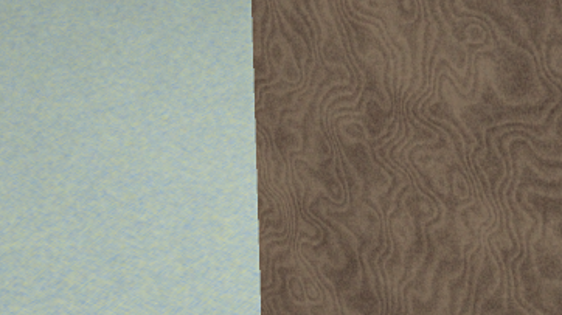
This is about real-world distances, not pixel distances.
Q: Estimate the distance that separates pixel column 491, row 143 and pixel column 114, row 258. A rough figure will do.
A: Approx. 1.7 meters
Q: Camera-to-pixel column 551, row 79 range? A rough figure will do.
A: Approx. 0.3 meters
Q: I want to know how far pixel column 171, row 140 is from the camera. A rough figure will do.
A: Approx. 2.4 meters
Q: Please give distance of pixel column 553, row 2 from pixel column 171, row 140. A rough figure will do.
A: Approx. 2.1 meters
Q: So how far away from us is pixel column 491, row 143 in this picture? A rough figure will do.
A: Approx. 0.4 meters
